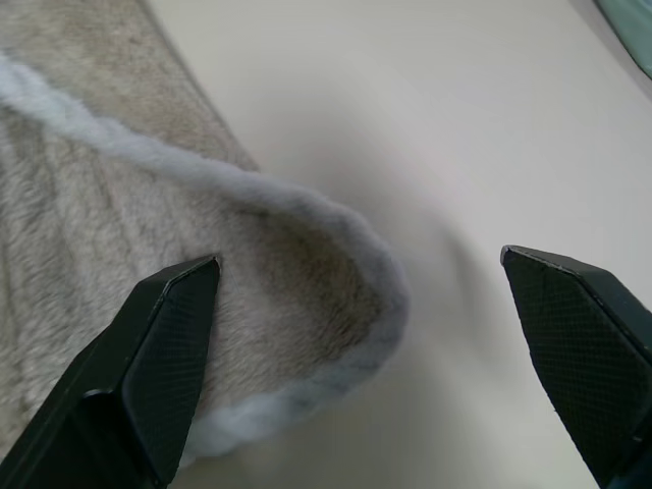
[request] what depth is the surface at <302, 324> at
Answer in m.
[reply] 0.10
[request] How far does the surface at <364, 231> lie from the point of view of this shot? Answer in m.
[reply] 0.12
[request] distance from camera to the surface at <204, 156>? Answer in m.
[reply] 0.11
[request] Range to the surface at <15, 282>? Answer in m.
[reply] 0.08
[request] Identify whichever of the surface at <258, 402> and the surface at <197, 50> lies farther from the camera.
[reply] surface at <197, 50>
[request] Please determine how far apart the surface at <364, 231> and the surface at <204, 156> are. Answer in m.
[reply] 0.05
